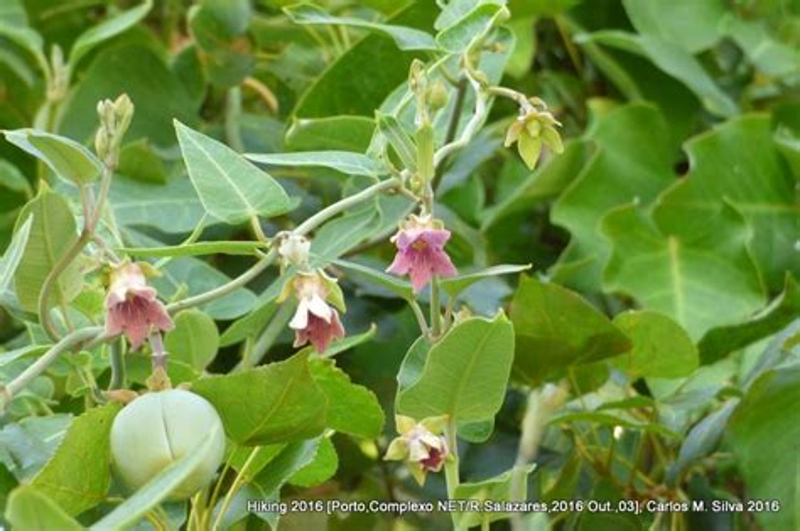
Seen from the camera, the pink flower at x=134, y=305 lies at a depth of 82.8 cm.
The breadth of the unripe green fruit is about 3.7 cm.
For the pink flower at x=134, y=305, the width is 1.8 cm.
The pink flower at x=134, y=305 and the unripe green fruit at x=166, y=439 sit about 5.4 cm from each other.
